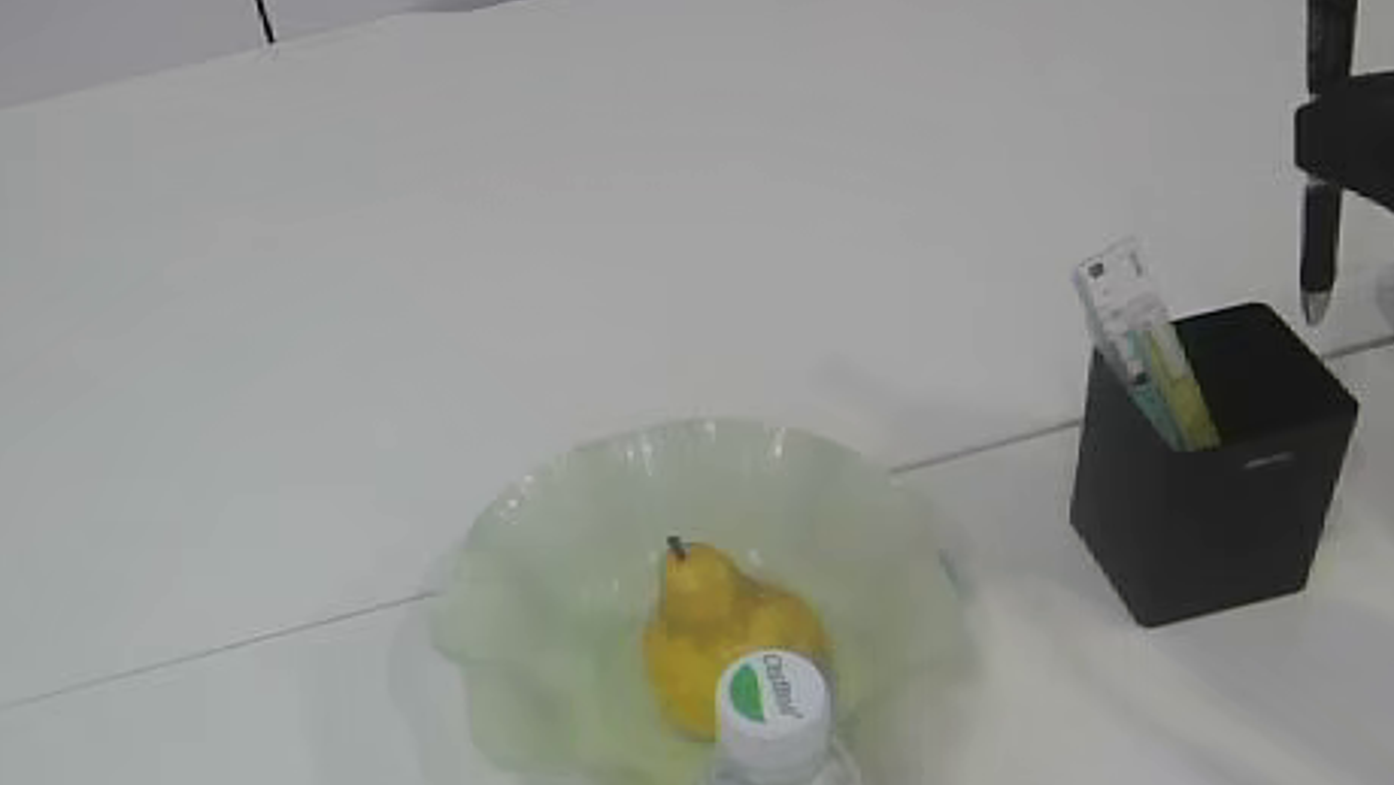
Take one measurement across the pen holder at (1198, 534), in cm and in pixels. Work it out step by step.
Real size ≈ 11.7 cm
Opposite edges: (1073, 495), (1350, 428)
Size in pixels = √((1350 − 1073)² + (495 − 428)²) = 285 px
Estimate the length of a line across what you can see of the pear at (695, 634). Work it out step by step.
Real size ≈ 6.2 cm
Opposite edges: (647, 661), (783, 588)
Size in pixels = √((783 − 647)² + (661 − 588)²) = 154 px
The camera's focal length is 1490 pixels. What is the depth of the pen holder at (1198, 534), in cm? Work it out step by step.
Depth = focal length × real size / size in pixels = 1490 × 11.7 / 285 = 61.2 cm
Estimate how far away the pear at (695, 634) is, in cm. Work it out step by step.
Depth = focal length × real size / size in pixels = 1490 × 6.2 / 154 = 60.0 cm
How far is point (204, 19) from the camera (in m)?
1.103
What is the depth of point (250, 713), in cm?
67.4
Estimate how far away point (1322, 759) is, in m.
0.576
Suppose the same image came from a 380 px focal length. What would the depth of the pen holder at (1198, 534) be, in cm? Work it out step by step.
Depth = focal length × real size / size in pixels = 380 × 11.7 / 285 = 15.6 cm
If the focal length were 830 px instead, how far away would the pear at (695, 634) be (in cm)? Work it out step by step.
Depth = focal length × real size / size in pixels = 830 × 6.2 / 154 = 33.4 cm
